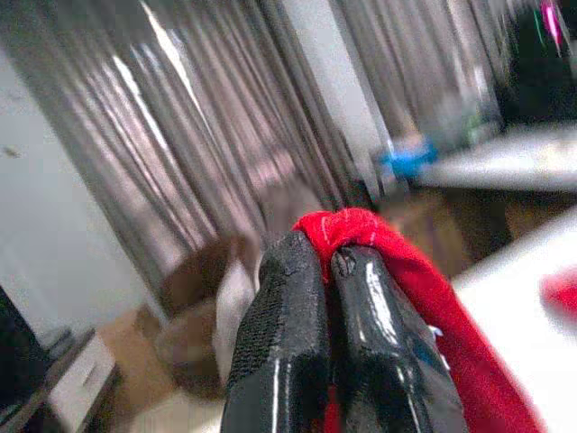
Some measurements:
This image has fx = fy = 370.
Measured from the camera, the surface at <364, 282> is 7.1 cm away.
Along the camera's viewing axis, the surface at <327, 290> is 7.8 cm out.
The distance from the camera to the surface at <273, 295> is 6.8 cm.
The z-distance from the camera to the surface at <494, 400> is 9.1 cm.
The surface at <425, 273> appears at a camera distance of 8.6 cm.
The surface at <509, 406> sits 9.1 cm from the camera.
